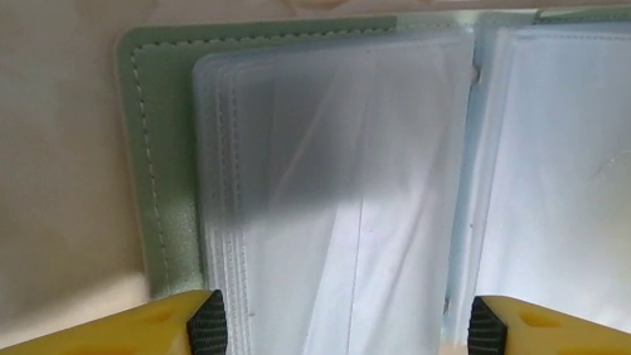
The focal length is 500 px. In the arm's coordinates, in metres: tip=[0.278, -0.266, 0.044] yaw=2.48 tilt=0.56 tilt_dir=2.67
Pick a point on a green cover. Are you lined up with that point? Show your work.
Green cover: pixel (151, 157)
Going straight down, the gripper lands at: (296, 258)
Error right in the image ≈ -0.026 m
Error up in the image ≈ 0.027 m
Image right, in the arm's axes = (cos(yaw), sin(yaw)) = (cos(2.48), sin(2.48)) = (-0.789, 0.614)
Image up, in the arm's axes = (-sin(yaw), cos(yaw)) = (-0.614, -0.789)
Move = error right × image right + error up × image up = -0.026 × (-0.789, 0.614) + 0.027 × (-0.614, -0.789) = (0.004, -0.037) m
Goal = tip + move = (0.278, -0.266) + (0.004, -0.037) = (0.282, -0.303) m
Length of the move = √(0.004² + (-0.037)²) = 0.037 m
Lined up (within 0.02 m)? 0.037 ≥ 0.02, so no
